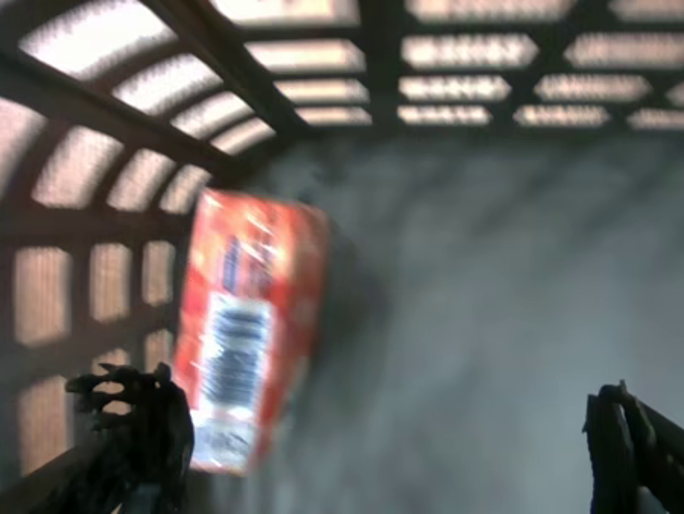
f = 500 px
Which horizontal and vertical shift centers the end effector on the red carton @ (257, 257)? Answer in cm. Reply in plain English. 3.5 centimeters to the left and 1.2 centimeters up, roughly.
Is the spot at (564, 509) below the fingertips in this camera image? Yes.
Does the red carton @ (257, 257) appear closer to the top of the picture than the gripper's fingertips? Yes.
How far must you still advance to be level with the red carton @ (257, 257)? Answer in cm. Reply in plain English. Still 4.3 centimeters.
